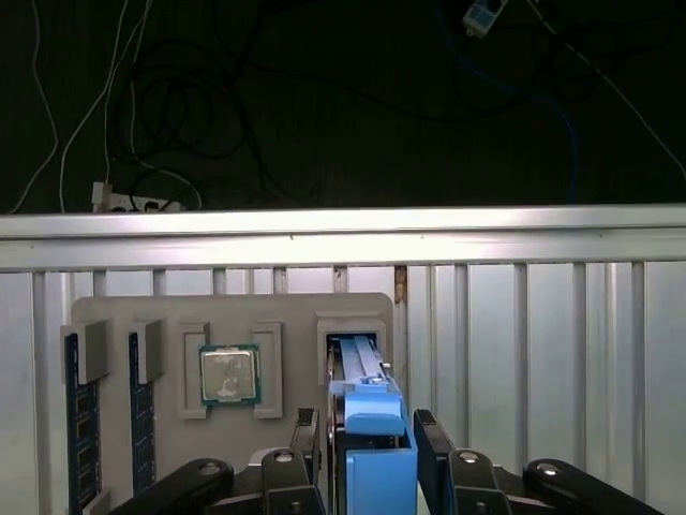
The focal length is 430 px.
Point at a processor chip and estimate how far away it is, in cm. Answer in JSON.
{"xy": [227, 373], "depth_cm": 25.7}
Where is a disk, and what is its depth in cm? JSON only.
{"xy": [363, 370], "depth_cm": 16.6}
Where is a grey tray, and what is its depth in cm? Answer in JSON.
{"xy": [291, 311], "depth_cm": 27.0}
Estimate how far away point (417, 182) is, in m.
1.101
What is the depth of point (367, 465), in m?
0.118
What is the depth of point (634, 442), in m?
0.282
